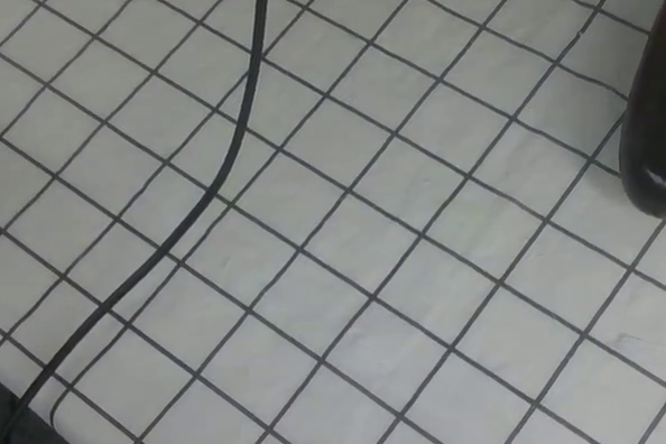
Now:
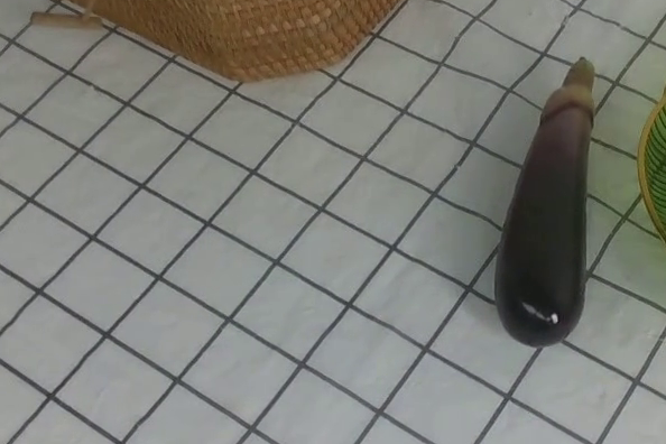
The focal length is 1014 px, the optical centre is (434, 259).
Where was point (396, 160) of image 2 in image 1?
[516, 28]
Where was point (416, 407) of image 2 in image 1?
[536, 278]
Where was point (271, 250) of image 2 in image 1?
[390, 121]
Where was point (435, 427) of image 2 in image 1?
[556, 298]
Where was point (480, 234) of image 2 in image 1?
[604, 104]
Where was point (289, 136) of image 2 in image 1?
[406, 4]
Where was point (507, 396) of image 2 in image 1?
[630, 268]
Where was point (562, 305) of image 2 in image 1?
out of view
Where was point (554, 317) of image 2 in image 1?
out of view
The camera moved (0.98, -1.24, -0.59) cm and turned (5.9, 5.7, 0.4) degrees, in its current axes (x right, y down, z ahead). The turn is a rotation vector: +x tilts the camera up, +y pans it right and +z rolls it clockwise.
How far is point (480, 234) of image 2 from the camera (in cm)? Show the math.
Same point in image 1: (604, 104)
Lens distortion: small
Without the rotation = (604, 104) rotated by (-5.9, -5.7, -0.4) degrees = (500, 210)
Parallax in y = 210 - 234 = -24 px
Pixels from centre = 210 - 259 = -49 px
Depth = (focal length · move down - pixels from centre · move ahead) / parallax = (1014 · (-1.24) - (-49) · (-0.59)) / (-24) = (-1257.36 - 28.91) / (-24) = -1286.27 / (-24) = 53.6 cm
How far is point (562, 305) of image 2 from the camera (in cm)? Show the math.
Same point in image 1: out of view, so can't triangulate
Depth ≈ 47.8 cm
